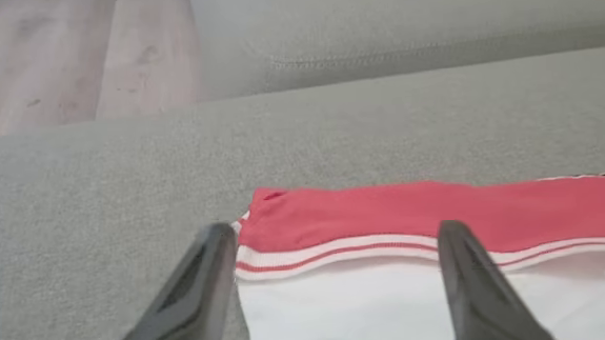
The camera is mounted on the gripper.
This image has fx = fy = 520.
The depth of the point at 256,50 is 58.1 centimetres.
As the crow flies, the point at 528,152 to the point at 304,159 is 12.6 centimetres.
By my estimate, the point at 138,90 is 130.2 centimetres from the camera.
By my estimate, the point at 528,152 is 28.1 centimetres from the camera.
From the lens, the point at 484,114 is about 32.4 centimetres away.
The scene depth at the point at 414,20 is 58.3 centimetres.
In this image, the depth of the point at 173,201 is roughly 26.9 centimetres.
